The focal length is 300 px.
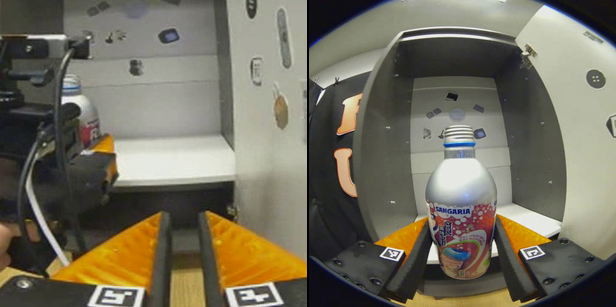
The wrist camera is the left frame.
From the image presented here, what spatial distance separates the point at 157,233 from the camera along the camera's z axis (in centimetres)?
13.2

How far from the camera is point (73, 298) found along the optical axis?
0.075 meters

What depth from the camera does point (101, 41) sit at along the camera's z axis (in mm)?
686

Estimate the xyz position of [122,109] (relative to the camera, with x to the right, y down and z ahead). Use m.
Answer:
(-0.080, -0.126, 0.770)

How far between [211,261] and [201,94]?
700mm

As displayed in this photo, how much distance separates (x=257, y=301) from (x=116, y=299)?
0.039m

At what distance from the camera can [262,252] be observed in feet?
0.354

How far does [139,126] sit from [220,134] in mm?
216

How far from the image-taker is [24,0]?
1.402ft

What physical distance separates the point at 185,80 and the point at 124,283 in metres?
0.707

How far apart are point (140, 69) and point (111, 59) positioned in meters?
0.081

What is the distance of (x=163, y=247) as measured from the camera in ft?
0.389

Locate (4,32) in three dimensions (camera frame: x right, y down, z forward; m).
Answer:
(-0.240, -0.200, 0.385)

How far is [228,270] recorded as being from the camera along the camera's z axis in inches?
3.89

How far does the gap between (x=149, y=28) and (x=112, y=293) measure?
715mm

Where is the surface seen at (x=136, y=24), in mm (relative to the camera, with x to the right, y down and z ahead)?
(-46, -354, 669)

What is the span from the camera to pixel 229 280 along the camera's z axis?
0.298 feet

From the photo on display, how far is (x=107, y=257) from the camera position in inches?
4.37
